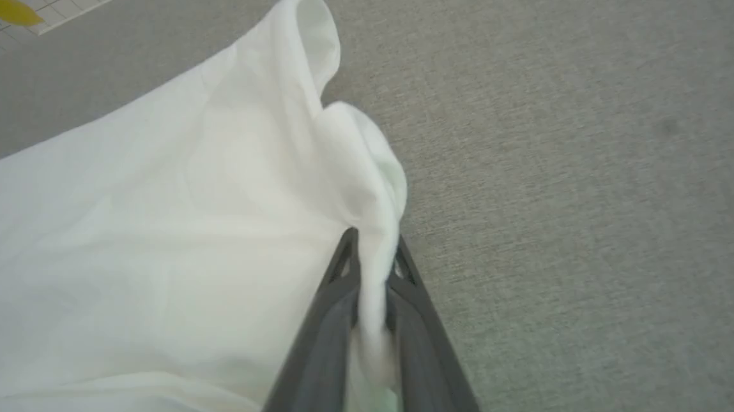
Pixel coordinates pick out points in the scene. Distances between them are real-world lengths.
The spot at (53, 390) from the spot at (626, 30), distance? 12.4 in.
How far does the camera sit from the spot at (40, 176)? 6.9 in.
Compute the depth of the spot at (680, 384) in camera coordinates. 3.9 in.
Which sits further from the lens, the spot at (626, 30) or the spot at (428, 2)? The spot at (428, 2).
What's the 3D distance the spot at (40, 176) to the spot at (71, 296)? 3.4 in.
